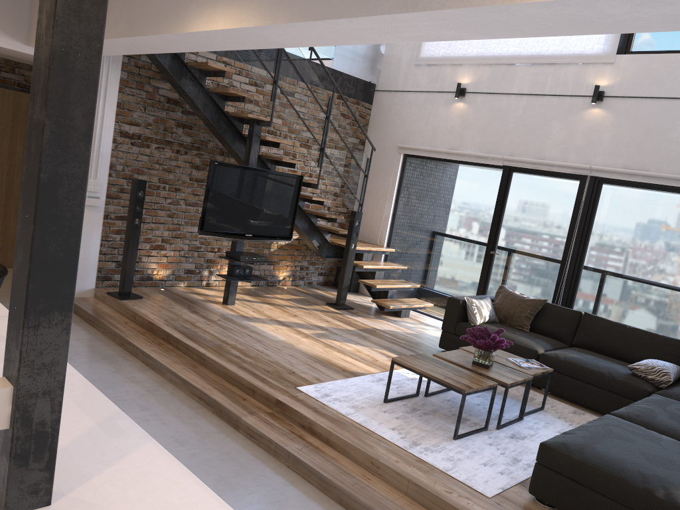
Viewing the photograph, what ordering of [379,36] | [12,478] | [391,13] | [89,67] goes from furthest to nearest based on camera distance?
[379,36] → [391,13] → [12,478] → [89,67]

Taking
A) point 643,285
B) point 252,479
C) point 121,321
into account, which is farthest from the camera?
point 643,285

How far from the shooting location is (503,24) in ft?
7.19

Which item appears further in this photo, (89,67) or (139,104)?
(139,104)

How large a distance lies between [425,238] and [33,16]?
4.99 metres

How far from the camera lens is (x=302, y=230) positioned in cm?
727

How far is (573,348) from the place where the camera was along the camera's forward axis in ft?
18.6

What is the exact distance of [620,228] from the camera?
610cm

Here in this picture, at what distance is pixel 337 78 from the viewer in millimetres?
7832

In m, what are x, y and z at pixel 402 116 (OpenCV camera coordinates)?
(0.85, -2.01, 8.02)

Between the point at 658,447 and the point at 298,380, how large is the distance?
7.96 ft

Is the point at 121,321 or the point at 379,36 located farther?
the point at 121,321

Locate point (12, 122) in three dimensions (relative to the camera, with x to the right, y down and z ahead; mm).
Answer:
(-3798, -1640, 6824)

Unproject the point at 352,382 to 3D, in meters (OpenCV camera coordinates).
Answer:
(0.10, 0.94, 4.64)

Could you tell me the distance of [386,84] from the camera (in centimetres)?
823

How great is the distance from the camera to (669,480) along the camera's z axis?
9.61 feet

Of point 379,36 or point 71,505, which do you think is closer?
point 71,505

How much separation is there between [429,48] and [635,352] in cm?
458

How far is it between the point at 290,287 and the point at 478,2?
6.16 metres

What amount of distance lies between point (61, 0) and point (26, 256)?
1.68 ft

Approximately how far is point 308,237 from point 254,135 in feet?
5.46

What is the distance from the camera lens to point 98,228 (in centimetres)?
604

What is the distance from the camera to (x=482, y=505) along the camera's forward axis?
123 inches
